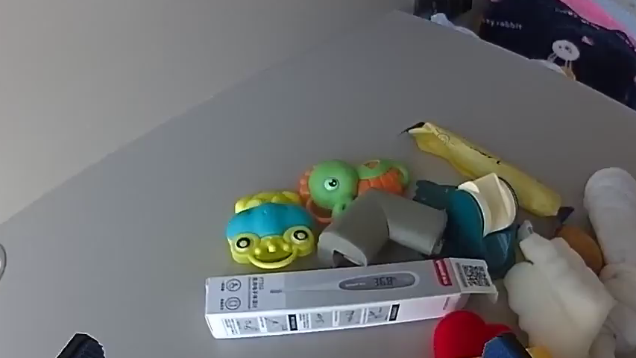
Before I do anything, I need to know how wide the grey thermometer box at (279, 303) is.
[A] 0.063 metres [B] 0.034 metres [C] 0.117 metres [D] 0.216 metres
[B]
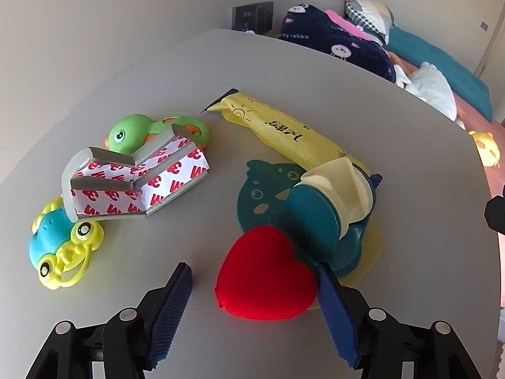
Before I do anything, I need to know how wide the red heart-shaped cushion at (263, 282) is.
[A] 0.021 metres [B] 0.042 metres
[B]
